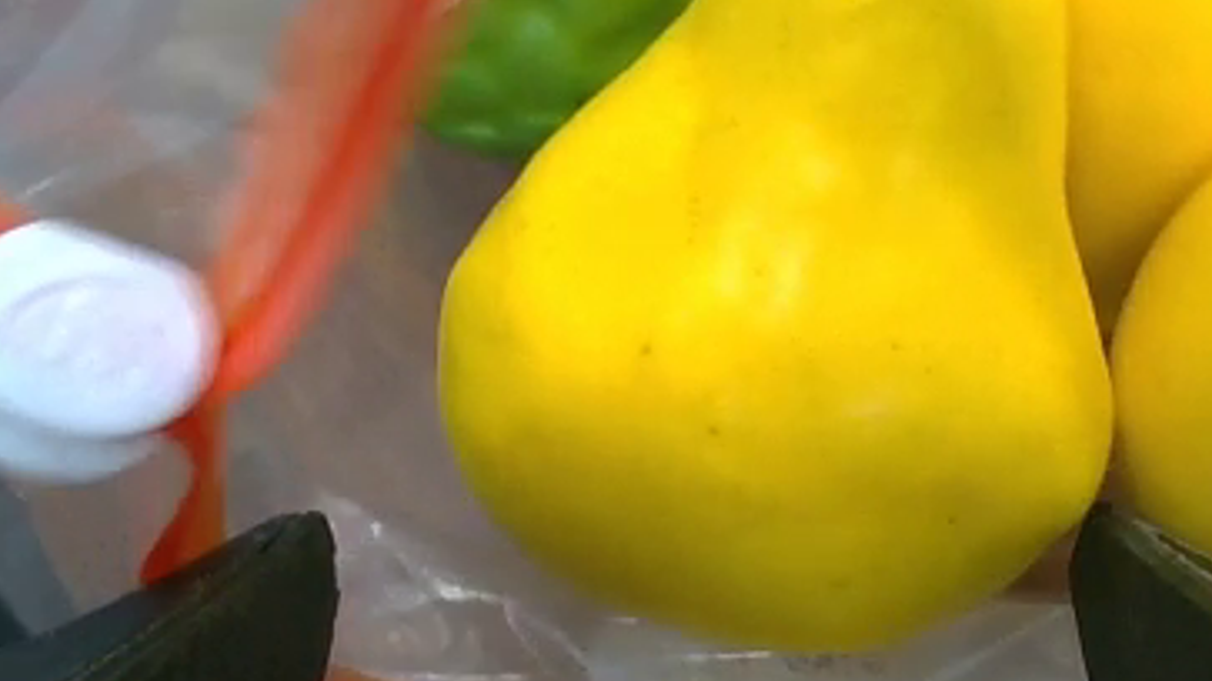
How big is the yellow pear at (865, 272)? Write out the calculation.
Real size ≈ 7.4 cm
Edges: (580, 585), (1067, 53)
Size in the image = √((1067 - 580)² + (585 - 53)²) = 721 px
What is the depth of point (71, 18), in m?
0.29
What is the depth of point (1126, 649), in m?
0.13
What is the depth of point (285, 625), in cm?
13.6
